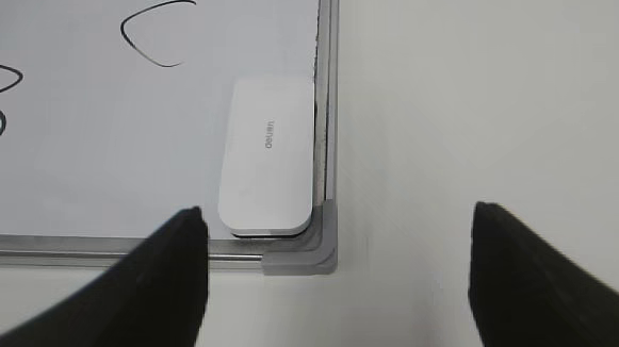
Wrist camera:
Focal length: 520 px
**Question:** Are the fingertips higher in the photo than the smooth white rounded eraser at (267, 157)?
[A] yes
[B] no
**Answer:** [B]

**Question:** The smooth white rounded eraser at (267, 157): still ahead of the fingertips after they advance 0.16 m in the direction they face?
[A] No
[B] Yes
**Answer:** [B]

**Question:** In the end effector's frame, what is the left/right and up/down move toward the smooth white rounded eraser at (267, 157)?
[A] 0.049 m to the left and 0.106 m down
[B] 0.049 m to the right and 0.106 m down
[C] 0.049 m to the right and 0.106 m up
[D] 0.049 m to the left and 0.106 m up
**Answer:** [A]

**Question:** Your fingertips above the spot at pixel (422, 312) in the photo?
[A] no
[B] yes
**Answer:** [B]

